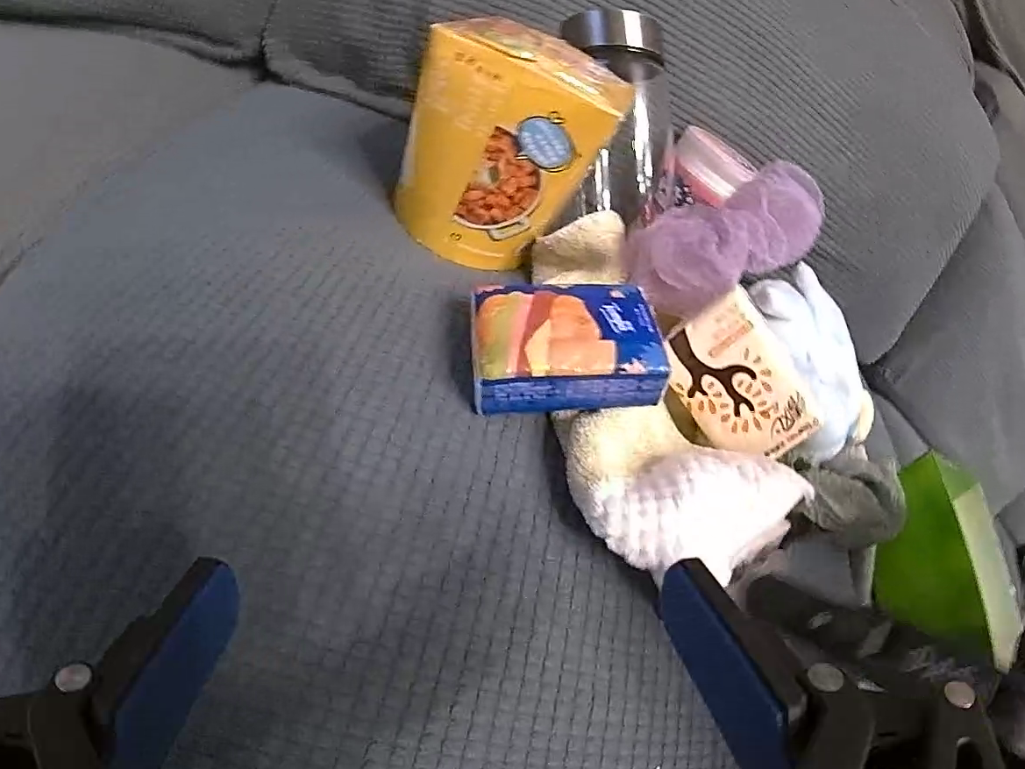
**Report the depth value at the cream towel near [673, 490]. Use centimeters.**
about 17.2 centimeters

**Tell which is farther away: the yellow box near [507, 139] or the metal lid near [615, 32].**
the metal lid

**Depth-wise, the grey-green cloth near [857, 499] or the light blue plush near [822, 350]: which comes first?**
the grey-green cloth

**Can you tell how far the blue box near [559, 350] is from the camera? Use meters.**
about 0.191 meters

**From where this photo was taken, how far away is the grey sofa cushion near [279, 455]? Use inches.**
about 6.5 inches

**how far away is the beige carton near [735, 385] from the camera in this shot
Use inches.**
about 8.1 inches

